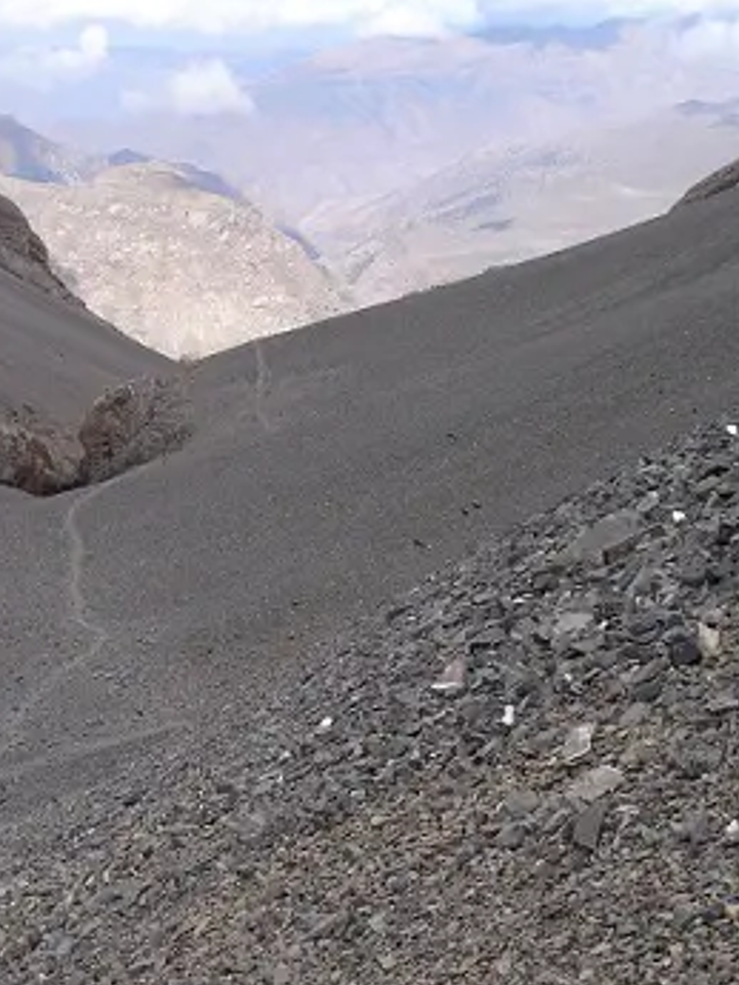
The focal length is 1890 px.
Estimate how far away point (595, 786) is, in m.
7.695
